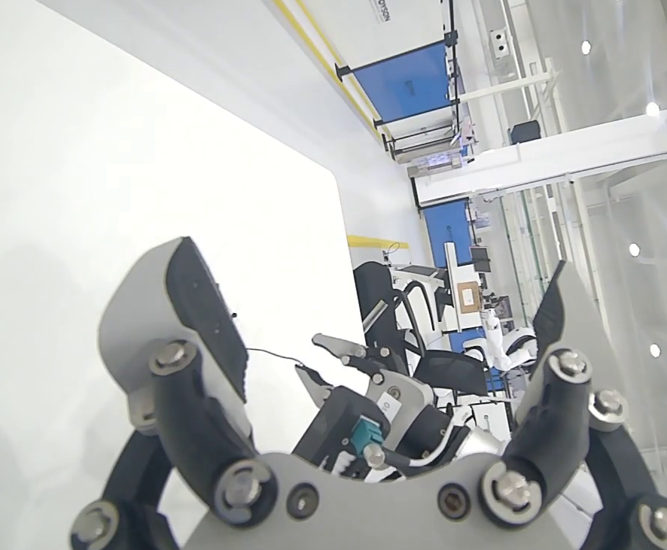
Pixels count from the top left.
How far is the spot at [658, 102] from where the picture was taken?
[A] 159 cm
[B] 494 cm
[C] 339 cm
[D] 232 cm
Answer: C
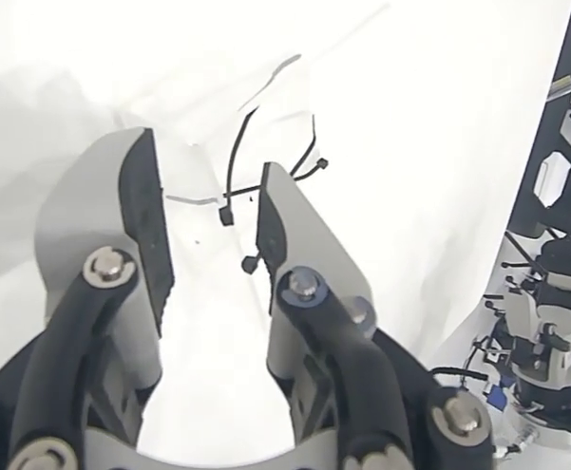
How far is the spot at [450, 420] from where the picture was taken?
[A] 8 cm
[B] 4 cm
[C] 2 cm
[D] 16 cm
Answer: A
